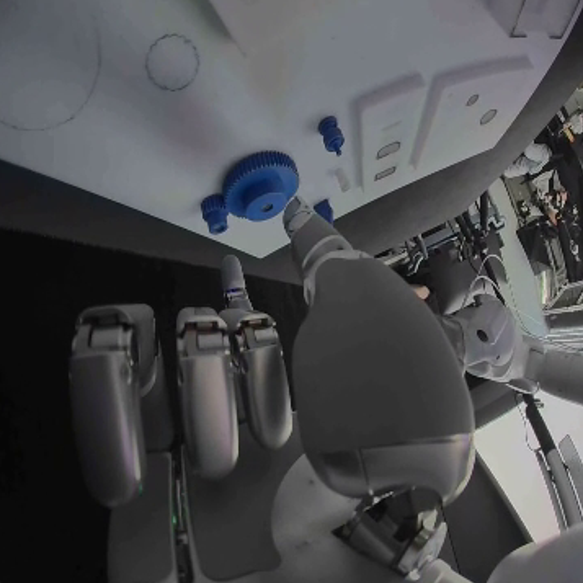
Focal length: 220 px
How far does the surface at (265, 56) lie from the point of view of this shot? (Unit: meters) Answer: 0.079m
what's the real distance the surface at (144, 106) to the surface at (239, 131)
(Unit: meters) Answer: 0.055m
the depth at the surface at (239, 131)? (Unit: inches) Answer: 4.5in
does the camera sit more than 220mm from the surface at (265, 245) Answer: yes
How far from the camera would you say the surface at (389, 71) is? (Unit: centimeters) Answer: 10.1cm
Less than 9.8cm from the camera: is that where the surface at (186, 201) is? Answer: no
